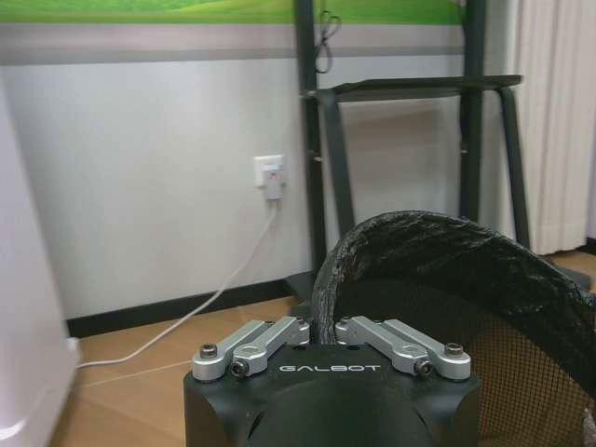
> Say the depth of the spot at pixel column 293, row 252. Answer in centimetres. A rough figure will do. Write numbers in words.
One hundred eleven centimetres.
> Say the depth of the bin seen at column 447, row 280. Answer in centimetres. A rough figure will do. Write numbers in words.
Twenty-nine centimetres.
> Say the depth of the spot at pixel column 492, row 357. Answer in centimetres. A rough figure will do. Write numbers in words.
Twenty-eight centimetres.
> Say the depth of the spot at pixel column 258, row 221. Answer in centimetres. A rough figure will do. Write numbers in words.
One hundred six centimetres.
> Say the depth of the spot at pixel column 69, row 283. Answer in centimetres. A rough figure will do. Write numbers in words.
Ninety-four centimetres.
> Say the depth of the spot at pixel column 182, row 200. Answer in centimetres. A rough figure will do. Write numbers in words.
Ninety-eight centimetres.
